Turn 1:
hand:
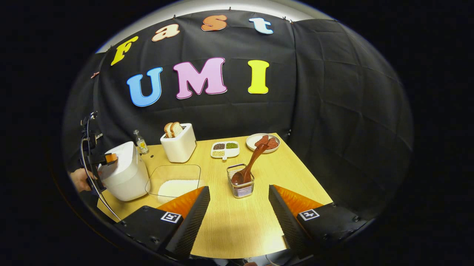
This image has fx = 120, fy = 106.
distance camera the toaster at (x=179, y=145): Roughly 21.1 in.
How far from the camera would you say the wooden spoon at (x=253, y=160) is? It's about 14.7 in away.
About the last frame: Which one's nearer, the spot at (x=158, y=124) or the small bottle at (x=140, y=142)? The small bottle at (x=140, y=142) is the nearer one.
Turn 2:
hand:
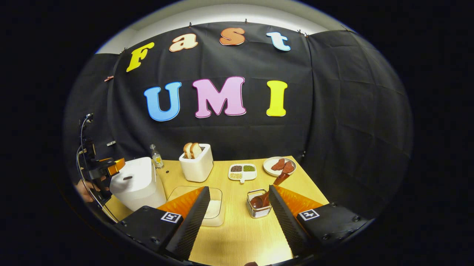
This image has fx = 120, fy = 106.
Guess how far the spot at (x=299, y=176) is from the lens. Close to 22.5 in.
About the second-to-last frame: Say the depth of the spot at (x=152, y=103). It's about 27.3 in away.
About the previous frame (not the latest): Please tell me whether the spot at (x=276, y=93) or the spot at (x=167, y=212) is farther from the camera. The spot at (x=276, y=93) is deeper.
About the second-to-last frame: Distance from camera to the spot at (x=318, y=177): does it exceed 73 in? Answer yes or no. No.
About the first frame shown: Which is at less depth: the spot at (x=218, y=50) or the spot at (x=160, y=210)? I'd say the spot at (x=160, y=210).
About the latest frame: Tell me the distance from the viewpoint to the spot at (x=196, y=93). Approximately 30.0 in.
